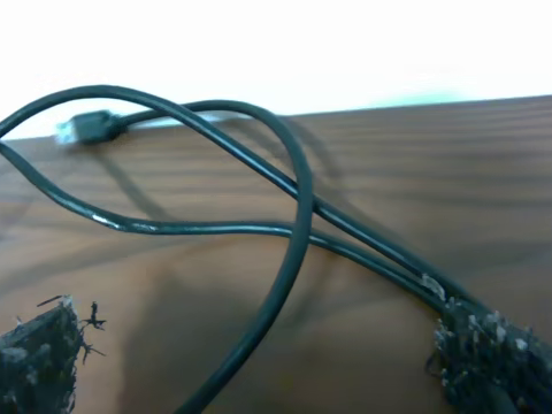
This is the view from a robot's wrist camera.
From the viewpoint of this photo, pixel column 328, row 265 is 11.7 cm away.
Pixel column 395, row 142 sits 14.1 cm from the camera.
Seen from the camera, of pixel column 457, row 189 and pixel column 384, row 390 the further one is pixel column 457, row 189.
